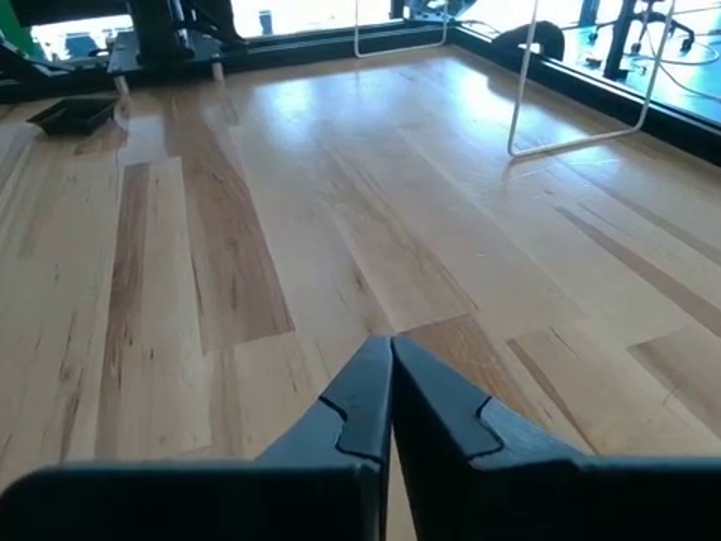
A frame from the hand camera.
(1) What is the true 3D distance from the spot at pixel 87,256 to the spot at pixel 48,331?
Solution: 64 mm
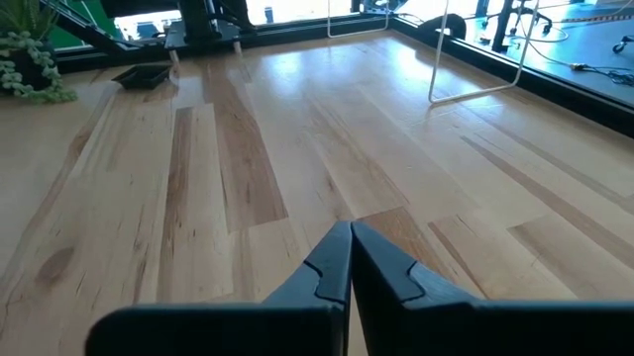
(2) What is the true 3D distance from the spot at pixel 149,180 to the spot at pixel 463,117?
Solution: 313 mm
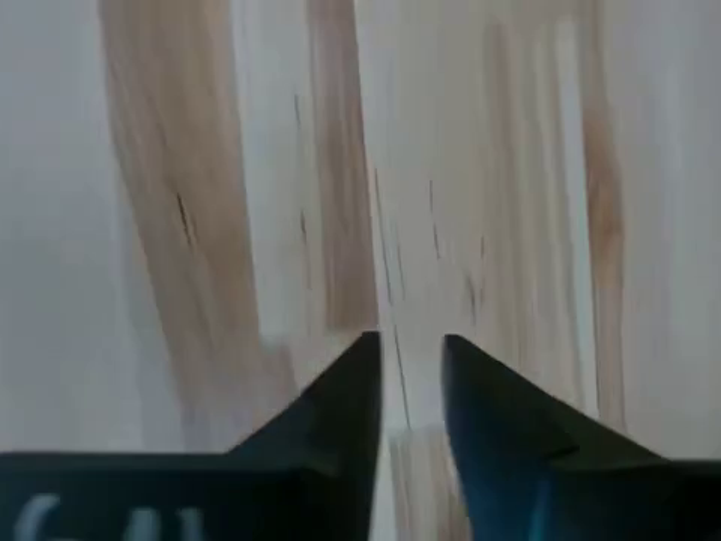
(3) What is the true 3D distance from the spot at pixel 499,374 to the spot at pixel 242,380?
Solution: 116 mm
